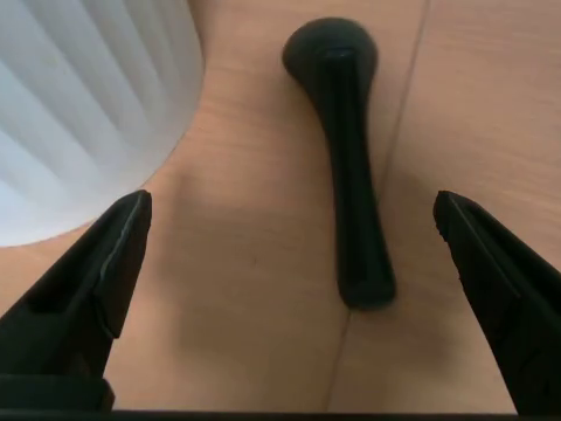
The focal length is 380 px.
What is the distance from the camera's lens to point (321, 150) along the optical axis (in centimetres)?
19.2

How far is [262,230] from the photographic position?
0.579ft

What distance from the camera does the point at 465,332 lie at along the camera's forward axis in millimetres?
159

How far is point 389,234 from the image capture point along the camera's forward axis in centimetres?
17.7

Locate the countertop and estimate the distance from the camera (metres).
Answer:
(244, 328), 0.160 metres

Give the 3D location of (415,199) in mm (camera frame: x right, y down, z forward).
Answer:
(64, -5, 185)

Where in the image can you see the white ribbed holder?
(23, 105)

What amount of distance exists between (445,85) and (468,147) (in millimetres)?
40

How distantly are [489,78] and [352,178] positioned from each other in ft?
0.354

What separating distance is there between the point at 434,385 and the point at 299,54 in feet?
0.541

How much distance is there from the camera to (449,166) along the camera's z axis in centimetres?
19.3

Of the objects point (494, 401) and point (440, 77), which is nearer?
point (494, 401)

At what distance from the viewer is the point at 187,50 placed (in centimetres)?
18.0

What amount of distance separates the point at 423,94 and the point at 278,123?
82 mm

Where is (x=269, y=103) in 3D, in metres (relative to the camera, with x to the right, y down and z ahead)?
(-0.006, -0.056, 0.201)

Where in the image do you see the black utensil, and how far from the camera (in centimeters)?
(350, 176), 17.5 centimeters

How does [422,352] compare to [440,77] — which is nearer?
[422,352]

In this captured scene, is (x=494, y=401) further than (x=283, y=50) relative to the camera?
No

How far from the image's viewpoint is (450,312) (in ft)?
0.534

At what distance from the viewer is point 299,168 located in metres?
0.188
